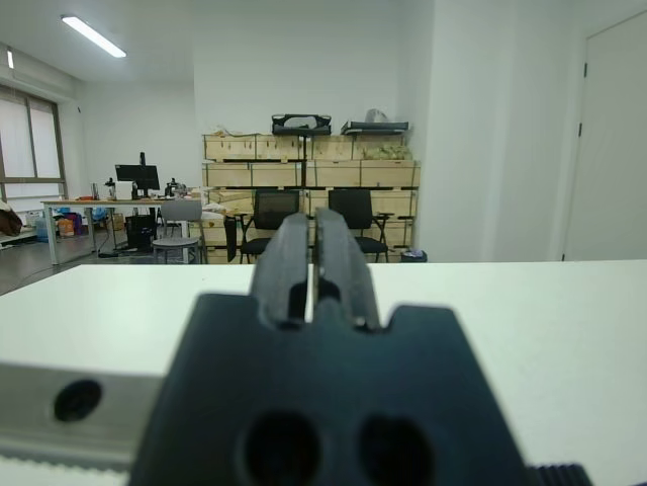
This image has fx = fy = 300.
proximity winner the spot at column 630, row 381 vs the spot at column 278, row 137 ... spot at column 630, row 381
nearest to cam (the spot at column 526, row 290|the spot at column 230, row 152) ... spot at column 526, row 290
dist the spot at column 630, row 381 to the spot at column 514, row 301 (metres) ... 0.206
